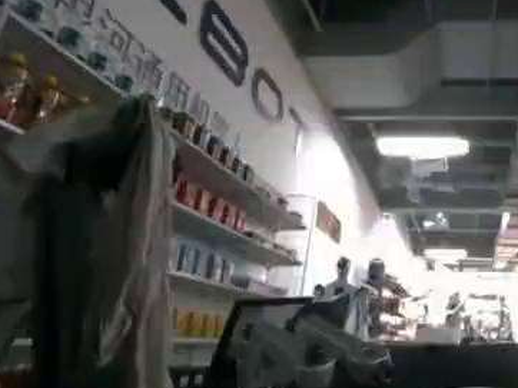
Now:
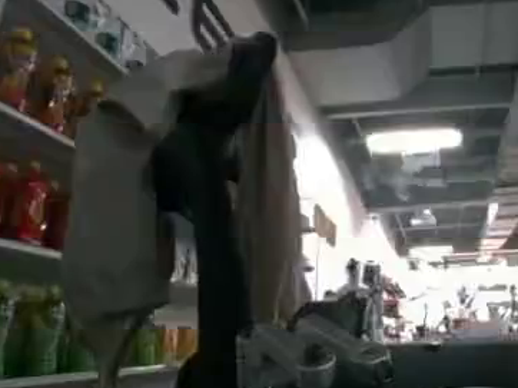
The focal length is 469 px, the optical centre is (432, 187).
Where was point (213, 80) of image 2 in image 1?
moved
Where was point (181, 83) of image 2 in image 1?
moved
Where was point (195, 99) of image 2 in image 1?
moved
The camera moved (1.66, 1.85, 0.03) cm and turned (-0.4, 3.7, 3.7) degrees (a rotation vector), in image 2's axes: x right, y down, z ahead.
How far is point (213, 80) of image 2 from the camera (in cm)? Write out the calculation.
In image 1: it moved, so can't triangulate
Depth ≈ 25.4 cm
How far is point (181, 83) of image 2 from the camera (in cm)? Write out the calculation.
In image 1: it moved, so can't triangulate
Depth ≈ 24.7 cm
